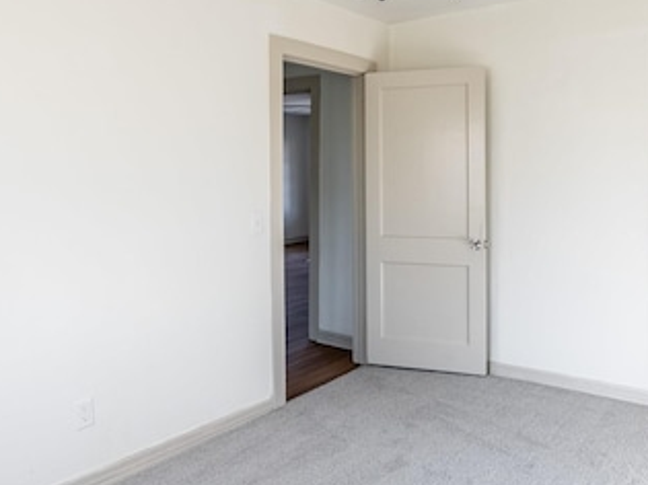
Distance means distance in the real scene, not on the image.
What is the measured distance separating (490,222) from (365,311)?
1085 mm

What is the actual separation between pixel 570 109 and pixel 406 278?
1538mm

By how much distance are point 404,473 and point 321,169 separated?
105 inches

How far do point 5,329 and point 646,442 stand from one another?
9.52 feet

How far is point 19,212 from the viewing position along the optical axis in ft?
8.02

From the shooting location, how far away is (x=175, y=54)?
2.90 meters

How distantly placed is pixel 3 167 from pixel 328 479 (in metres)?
1.84

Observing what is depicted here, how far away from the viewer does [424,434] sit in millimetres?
3113

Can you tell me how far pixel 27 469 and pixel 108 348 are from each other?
519 mm

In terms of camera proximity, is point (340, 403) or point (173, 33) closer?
point (173, 33)

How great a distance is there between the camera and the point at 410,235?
13.1ft

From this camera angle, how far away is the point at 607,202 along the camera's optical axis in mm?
3358

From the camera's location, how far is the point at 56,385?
8.57ft

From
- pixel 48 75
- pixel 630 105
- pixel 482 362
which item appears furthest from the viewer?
pixel 482 362

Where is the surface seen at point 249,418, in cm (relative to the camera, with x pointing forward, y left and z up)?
(339, 38, -93)

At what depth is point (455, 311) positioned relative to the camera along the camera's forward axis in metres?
3.93

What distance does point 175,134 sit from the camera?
2943 millimetres

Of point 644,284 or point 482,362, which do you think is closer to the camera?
point 644,284

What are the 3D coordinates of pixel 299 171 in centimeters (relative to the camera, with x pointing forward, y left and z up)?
(1123, 43, 137)

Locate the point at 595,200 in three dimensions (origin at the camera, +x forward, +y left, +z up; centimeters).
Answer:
(340, -163, 25)

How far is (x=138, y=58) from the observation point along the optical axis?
2.76 metres

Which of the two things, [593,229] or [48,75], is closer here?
[48,75]

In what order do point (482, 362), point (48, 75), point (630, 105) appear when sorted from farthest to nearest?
point (482, 362) → point (630, 105) → point (48, 75)
